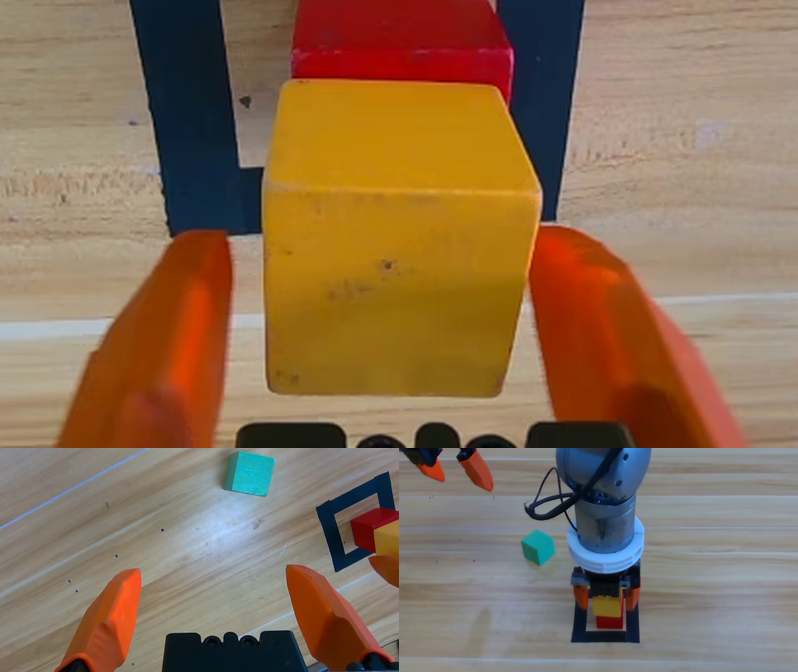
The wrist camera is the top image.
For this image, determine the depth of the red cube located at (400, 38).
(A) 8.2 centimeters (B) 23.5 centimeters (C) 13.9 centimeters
C
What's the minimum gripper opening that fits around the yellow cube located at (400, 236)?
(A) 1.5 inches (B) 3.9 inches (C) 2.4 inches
A
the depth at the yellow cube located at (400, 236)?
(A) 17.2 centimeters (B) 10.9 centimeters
B
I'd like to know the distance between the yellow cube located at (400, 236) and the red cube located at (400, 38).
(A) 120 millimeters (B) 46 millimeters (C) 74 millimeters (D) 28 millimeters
B
